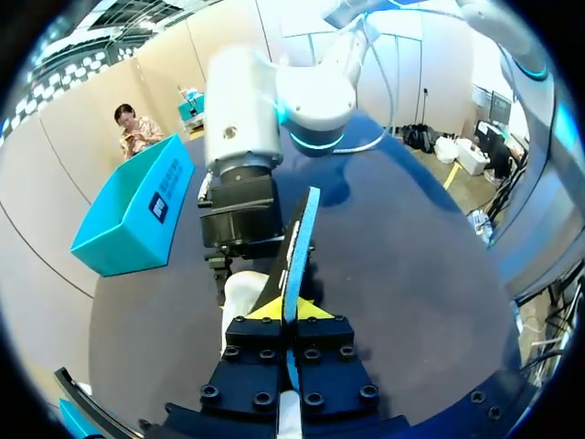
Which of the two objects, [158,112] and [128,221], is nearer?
[128,221]

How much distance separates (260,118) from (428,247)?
1.067 ft

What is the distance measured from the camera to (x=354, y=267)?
0.282 metres

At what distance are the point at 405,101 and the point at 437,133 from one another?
0.532 meters

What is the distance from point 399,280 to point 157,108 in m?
2.764

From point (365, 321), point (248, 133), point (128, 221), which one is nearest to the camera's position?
point (248, 133)

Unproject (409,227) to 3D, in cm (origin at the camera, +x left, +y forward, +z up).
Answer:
(-21.8, 30.5, -0.5)

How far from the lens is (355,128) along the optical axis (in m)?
0.556

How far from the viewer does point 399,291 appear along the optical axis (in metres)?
0.243

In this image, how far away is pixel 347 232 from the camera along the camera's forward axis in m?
0.323

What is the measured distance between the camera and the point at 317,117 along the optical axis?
0.686ft

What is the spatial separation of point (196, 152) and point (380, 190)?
64.8 cm

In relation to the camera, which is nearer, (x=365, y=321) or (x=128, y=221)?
(x=365, y=321)

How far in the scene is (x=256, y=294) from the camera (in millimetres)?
172

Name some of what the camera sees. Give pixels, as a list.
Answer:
- blue insole (300, 240)

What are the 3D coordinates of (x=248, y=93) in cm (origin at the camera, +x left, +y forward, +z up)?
(4.8, 18.0, 14.8)

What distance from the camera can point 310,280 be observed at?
11.10 inches

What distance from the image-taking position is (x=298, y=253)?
0.101m
